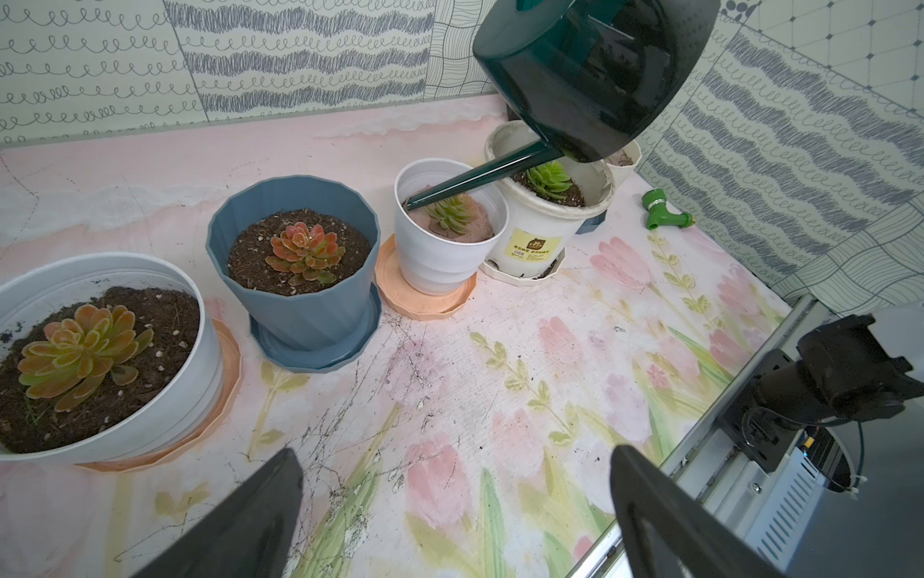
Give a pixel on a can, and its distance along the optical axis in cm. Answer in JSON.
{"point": [590, 75], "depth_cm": 24}
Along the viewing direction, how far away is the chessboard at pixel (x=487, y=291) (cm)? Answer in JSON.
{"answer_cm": null}
